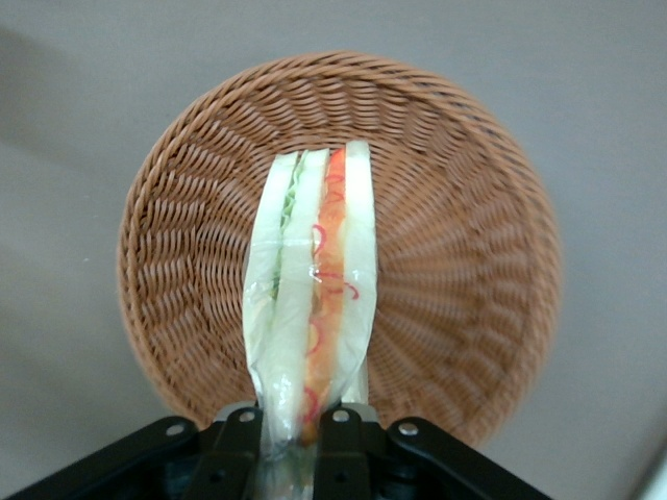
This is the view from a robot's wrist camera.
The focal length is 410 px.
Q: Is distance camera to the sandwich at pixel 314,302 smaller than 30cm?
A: Yes
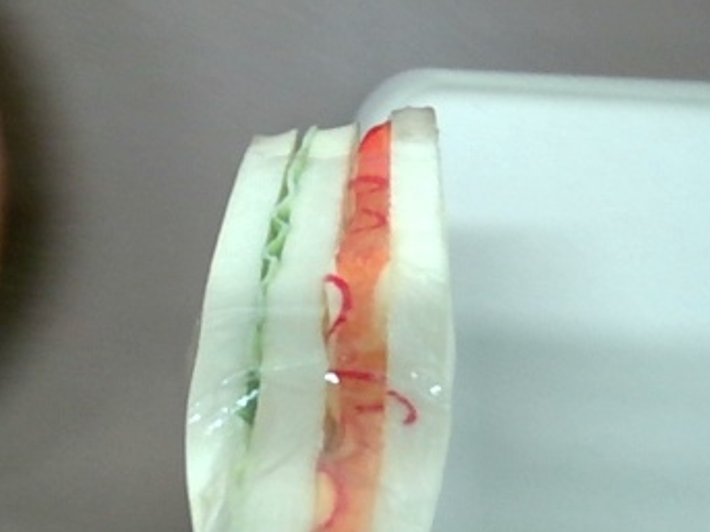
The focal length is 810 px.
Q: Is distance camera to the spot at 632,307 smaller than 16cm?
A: No
